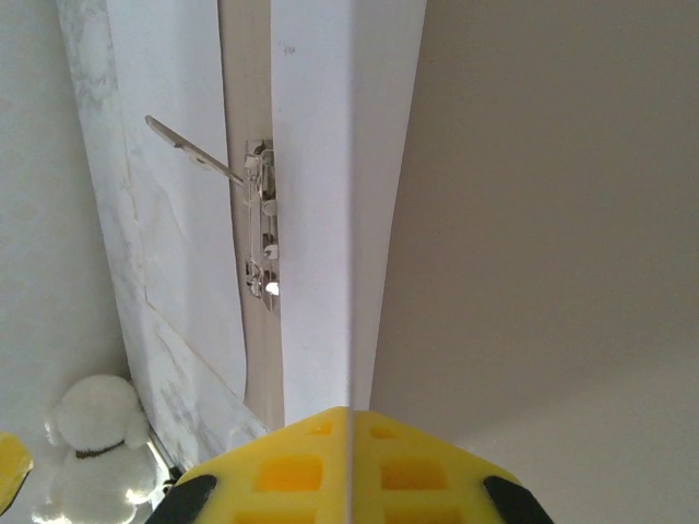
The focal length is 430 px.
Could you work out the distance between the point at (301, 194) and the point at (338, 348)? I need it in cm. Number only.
7.3

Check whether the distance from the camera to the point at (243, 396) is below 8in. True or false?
false

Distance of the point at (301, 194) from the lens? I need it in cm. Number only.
19.4

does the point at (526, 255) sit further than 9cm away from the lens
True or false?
true

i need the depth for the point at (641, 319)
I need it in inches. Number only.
4.3

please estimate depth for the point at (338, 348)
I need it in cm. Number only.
20.2

